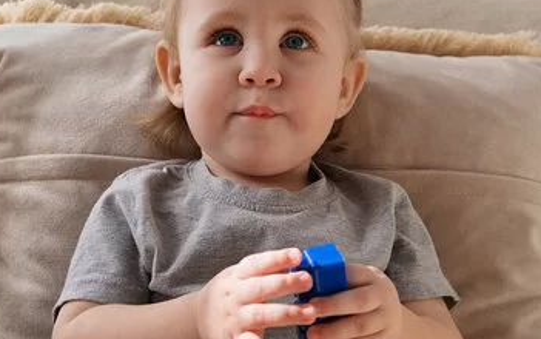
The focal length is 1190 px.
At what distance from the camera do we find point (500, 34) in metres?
1.39

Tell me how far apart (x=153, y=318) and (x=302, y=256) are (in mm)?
204

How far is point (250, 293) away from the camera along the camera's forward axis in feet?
2.91

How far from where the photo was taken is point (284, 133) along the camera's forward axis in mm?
1106

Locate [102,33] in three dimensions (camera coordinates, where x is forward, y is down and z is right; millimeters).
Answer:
(1282, -147, -181)

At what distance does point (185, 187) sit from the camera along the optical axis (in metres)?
1.16

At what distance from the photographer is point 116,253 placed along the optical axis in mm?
1093

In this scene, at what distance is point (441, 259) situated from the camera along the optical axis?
1.22 metres

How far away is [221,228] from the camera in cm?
110

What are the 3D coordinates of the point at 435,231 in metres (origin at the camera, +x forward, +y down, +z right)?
(1.23, 0.06, 0.17)

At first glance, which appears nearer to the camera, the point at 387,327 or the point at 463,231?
the point at 387,327

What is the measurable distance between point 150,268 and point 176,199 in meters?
0.09

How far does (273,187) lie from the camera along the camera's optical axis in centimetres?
117

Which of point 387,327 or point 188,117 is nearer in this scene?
point 387,327

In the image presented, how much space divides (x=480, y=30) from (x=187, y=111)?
442 millimetres

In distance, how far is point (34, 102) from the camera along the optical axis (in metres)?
1.24

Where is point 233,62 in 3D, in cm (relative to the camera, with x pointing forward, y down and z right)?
(110, -10, -3)

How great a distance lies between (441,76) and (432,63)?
0.02 meters

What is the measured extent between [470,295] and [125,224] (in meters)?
0.36

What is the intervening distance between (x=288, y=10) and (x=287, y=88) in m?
0.07

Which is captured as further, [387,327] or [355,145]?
[355,145]
